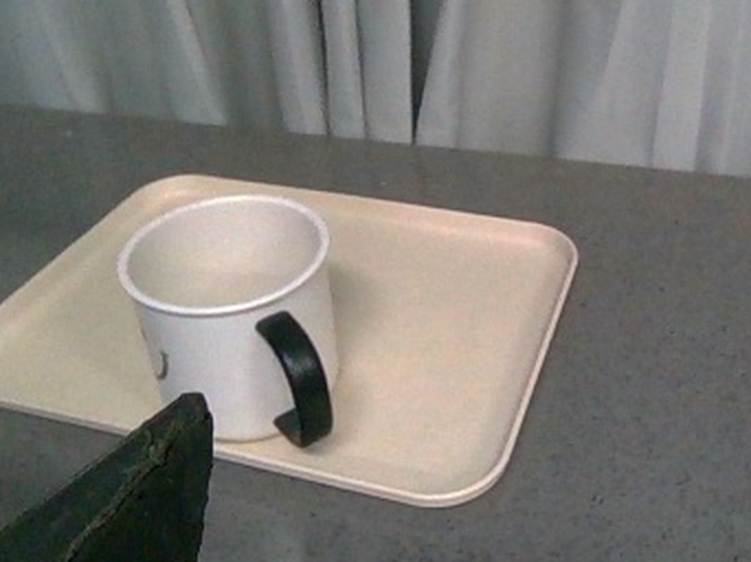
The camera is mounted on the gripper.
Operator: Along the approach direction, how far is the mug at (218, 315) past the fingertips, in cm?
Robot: It's 23.0 cm.
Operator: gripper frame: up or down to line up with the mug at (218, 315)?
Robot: In gripper coordinates, the vertical direction toward the mug at (218, 315) is down.
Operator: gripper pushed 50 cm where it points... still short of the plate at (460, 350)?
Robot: no
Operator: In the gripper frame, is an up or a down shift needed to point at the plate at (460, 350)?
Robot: For pointing at the plate at (460, 350), the required vertical shift in the tool frame is down.
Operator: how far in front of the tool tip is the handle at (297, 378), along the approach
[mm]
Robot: Looks like 210 mm.
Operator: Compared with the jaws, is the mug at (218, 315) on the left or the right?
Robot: From what I can see, left.
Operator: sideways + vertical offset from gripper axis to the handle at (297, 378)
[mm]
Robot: Move the gripper 95 mm to the left and 169 mm down.
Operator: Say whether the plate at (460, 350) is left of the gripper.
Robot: yes
